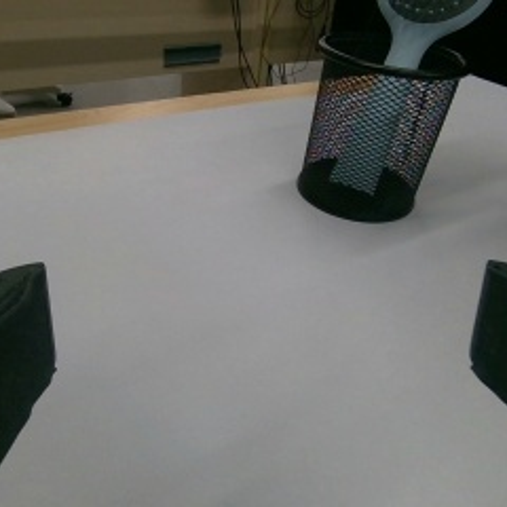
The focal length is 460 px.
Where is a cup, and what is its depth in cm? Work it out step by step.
Location: (383, 104)
Edges: (367, 220), (391, 68)
Size in the image = sqrt((391 - 367)**2 + (220 - 68)**2) = 154 px
True size ~ 9.4 cm
Depth = focal length * true size / size in the image = 460 * 9.4 / 154 = 28.1 cm
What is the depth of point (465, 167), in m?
0.379
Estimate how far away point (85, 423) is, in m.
0.174
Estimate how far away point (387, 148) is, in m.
0.273
